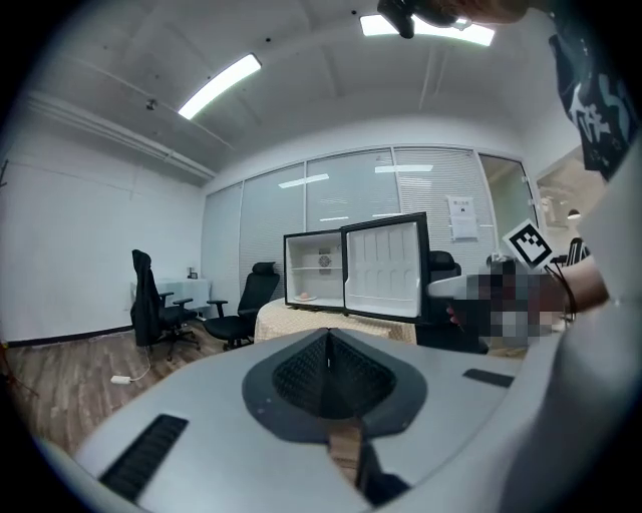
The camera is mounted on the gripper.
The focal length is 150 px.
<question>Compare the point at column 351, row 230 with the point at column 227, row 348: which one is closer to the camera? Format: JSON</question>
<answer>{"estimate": "point at column 351, row 230"}</answer>
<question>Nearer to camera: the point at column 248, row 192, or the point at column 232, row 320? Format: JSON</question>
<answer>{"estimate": "point at column 232, row 320"}</answer>
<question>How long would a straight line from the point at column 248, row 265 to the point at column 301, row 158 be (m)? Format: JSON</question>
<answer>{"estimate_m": 1.65}</answer>
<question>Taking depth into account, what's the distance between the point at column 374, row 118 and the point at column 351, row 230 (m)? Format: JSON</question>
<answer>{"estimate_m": 1.97}</answer>
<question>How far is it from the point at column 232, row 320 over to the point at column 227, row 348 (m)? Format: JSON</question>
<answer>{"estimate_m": 0.47}</answer>
